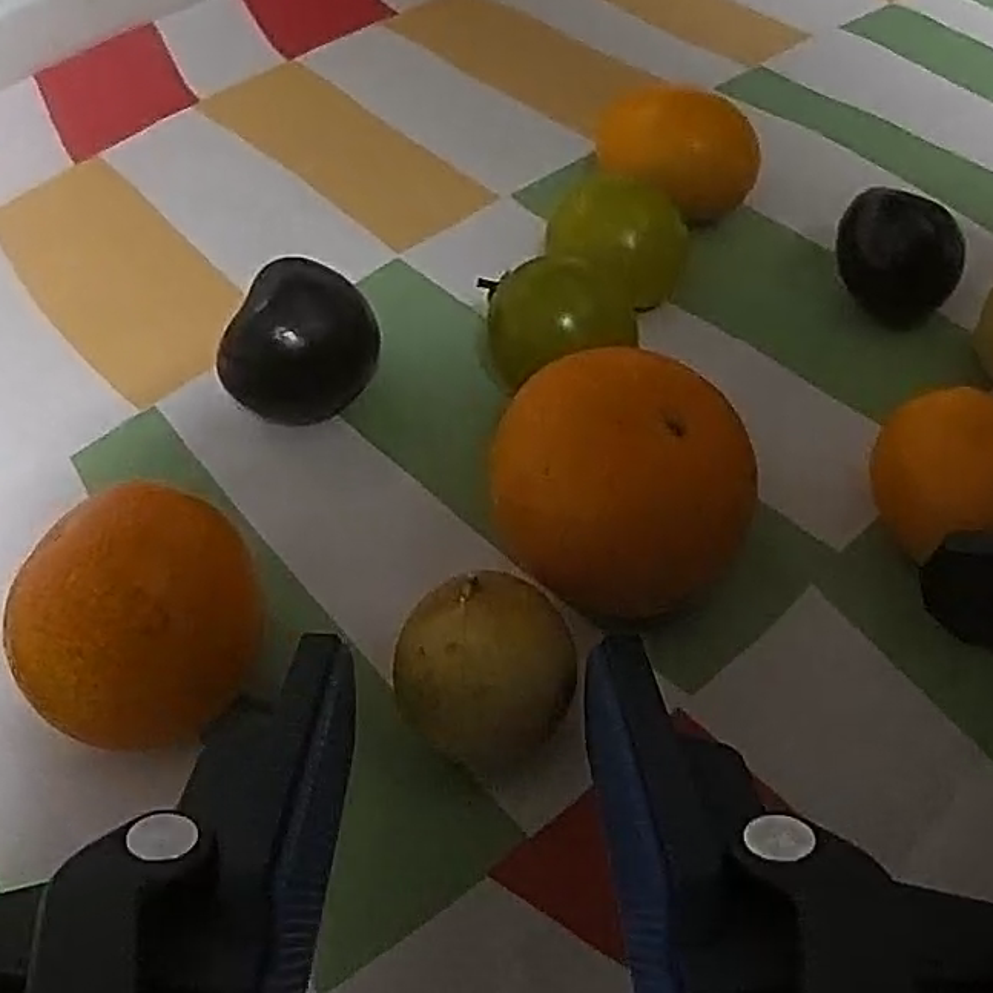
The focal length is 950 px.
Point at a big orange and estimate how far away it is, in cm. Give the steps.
Position in the image: (619, 464)
Edge pixels: (505, 414), (738, 548)
Apparent span = √((738 − 505)² + (548 − 414)²) = 269 px
Actual span ≈ 3.9 cm
Distance from the camera = focal length × actual span ÷ apparent span = 950 × 3.9 ÷ 269 = 13.8 cm
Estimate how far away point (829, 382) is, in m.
0.175
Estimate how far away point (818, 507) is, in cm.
15.6
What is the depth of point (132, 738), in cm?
12.1
